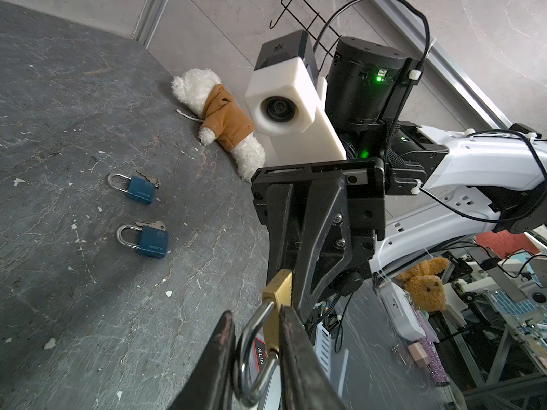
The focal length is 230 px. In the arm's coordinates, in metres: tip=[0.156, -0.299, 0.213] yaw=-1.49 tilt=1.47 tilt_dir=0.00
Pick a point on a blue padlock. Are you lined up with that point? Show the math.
Blue padlock: pixel (152, 238)
Going straight down, the gripper lands at: (256, 326)
Gap right in the picture ≈ -0.036 m
Gap up in the picture ≈ 0.173 m
Picture right, in the arm's axes = (cos(yaw), sin(yaw)) = (cos(-1.49), sin(-1.49)) = (0.081, -0.997)
Picture up, in the arm's axes = (-sin(yaw), cos(yaw)) = (0.997, 0.081)
Move = gap right * picture right + gap up * picture up = -0.036 * (0.081, -0.997) + 0.173 * (0.997, 0.081) = (0.170, 0.050) m
New position = tip + move = (0.156, -0.299) + (0.170, 0.050) = (0.326, -0.249) m
Distance to move = sqrt(0.170^2 + 0.050^2) = 0.177 m
Lined up (within 0.02 m)? 0.177 >= 0.02, so no
